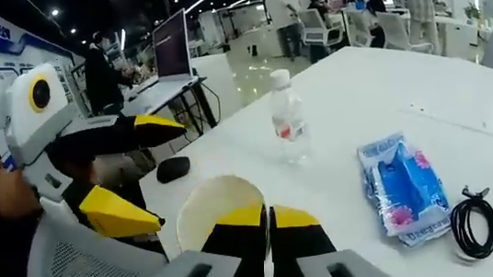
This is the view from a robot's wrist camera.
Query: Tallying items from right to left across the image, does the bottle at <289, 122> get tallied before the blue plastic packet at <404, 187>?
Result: No
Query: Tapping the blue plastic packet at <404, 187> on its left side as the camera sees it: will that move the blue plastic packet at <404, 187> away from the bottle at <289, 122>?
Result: Yes
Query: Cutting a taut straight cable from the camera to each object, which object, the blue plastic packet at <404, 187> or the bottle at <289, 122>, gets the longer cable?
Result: The bottle
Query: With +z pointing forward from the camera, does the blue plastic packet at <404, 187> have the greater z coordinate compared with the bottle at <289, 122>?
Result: No
